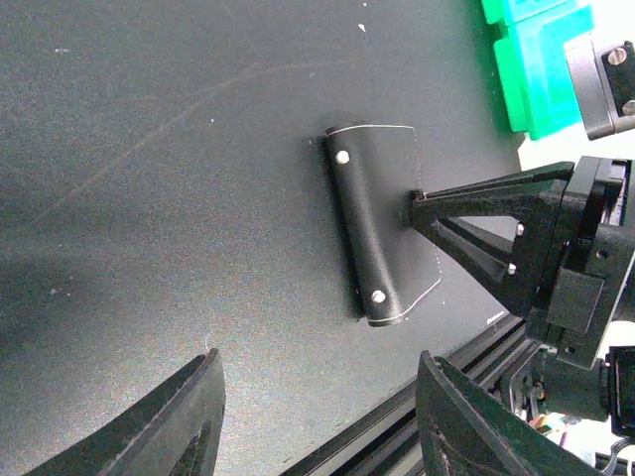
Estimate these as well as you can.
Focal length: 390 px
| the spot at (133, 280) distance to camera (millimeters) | 129 |
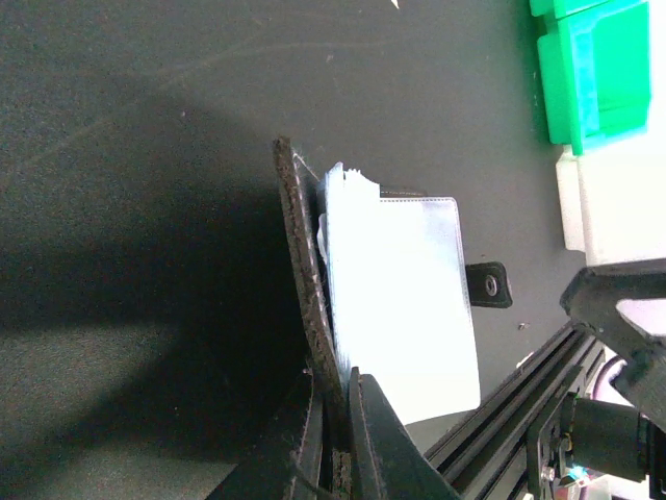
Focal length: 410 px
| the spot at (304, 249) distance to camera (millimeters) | 80 |
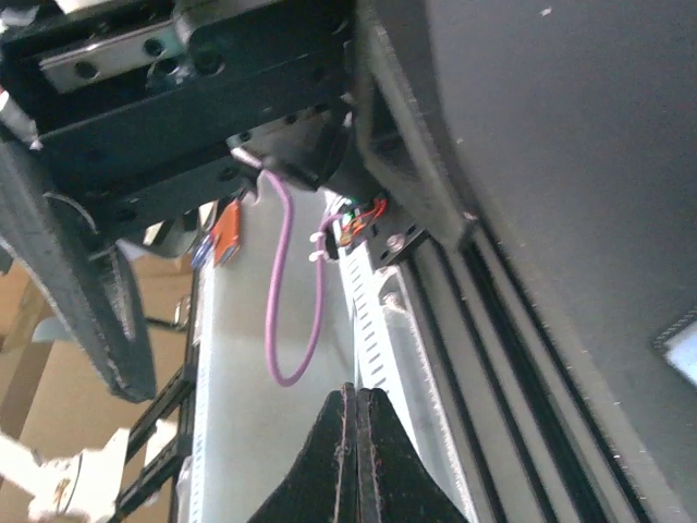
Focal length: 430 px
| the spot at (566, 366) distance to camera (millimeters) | 237 |
